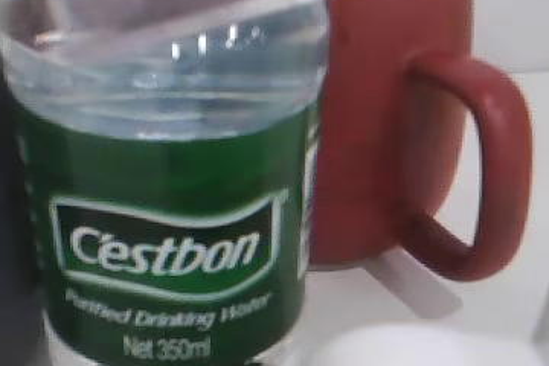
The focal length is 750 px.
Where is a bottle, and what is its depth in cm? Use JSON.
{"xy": [162, 20], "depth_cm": 11.4}
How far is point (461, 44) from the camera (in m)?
0.20
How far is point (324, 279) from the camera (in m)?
0.22
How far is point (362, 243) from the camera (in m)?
0.21
